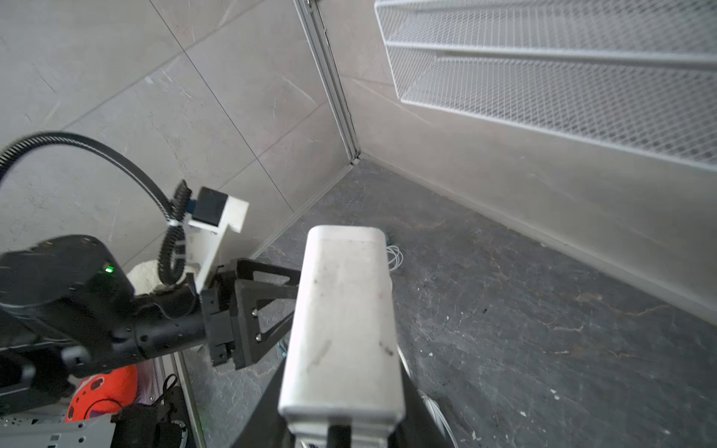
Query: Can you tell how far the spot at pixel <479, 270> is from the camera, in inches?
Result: 19.3in.
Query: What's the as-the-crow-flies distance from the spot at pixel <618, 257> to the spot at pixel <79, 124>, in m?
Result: 0.940m.
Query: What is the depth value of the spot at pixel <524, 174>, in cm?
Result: 44.0cm.
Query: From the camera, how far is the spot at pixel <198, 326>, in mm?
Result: 218mm.
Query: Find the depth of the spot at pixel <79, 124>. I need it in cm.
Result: 44.4cm.
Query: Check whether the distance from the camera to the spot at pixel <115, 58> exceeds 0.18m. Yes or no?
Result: Yes.
